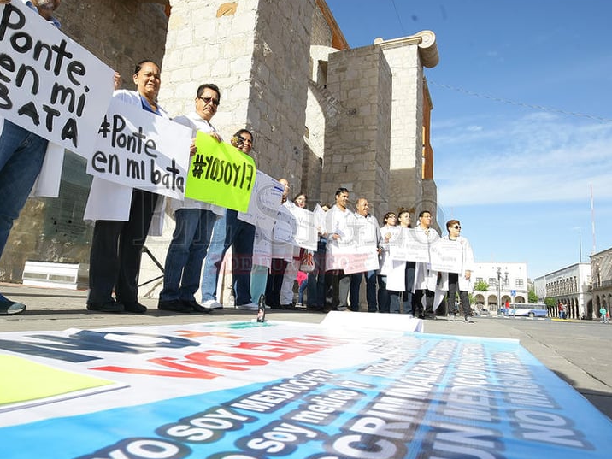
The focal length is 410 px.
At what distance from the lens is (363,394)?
104 cm

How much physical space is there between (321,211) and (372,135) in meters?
5.96

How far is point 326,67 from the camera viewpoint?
45.8ft

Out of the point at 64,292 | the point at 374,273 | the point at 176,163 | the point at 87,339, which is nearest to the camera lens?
the point at 87,339

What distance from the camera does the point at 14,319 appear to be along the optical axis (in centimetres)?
225

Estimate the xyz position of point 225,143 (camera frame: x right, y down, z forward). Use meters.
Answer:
(-0.83, -0.89, 4.21)

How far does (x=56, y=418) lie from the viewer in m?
0.69

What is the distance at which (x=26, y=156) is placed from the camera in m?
2.51

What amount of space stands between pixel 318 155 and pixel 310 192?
1.20 m

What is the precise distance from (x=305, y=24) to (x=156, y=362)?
294 inches

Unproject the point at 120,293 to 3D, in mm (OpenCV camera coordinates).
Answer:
(-1580, 544, 3443)

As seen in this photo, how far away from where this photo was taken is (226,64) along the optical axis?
585 centimetres

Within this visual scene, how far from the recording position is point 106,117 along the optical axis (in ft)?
10.2

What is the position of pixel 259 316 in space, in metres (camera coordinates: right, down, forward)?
(-0.35, 0.66, 3.11)

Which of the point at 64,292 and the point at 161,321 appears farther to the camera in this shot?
the point at 64,292

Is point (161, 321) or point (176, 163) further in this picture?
point (176, 163)

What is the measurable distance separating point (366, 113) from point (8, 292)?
1002 centimetres

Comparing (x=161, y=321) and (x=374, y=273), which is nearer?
(x=161, y=321)

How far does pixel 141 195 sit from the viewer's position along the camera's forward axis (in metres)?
3.55

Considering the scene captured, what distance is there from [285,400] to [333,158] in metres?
11.7

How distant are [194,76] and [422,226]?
4320 millimetres

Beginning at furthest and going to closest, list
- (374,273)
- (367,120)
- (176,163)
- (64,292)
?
1. (367,120)
2. (374,273)
3. (64,292)
4. (176,163)

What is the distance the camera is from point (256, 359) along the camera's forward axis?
4.82 ft
